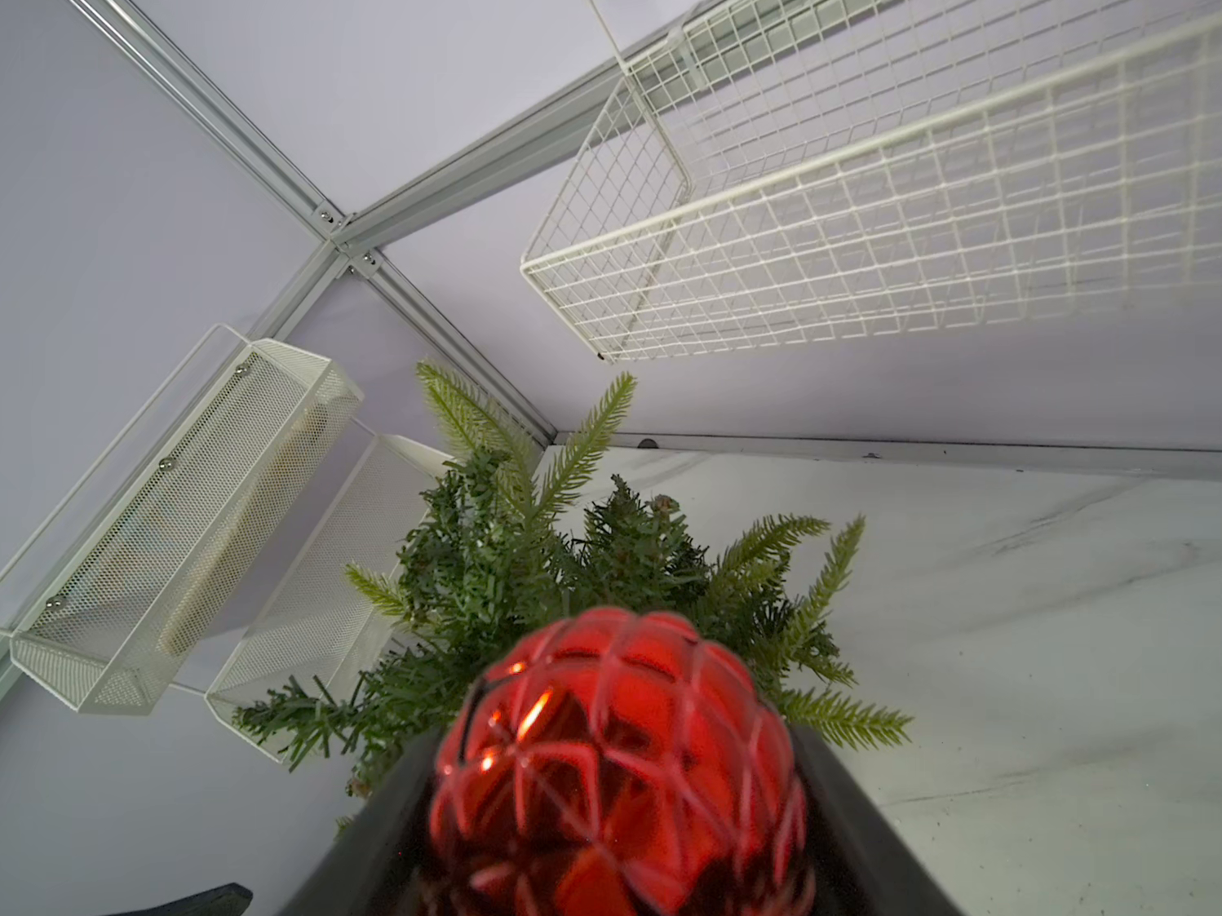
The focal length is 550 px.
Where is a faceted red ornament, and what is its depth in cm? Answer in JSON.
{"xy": [617, 806], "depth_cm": 6.5}
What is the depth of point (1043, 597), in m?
0.406
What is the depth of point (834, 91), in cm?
31.8
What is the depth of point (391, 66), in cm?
45.2
